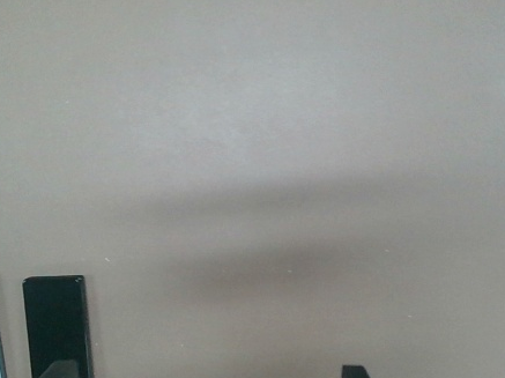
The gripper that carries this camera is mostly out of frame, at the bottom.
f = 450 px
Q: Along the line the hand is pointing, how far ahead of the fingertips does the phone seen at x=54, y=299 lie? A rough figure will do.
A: approximately 14 in
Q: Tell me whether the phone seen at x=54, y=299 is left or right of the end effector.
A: left
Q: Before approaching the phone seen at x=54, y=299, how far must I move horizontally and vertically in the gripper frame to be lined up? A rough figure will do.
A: left: 8 in, down: 3 in
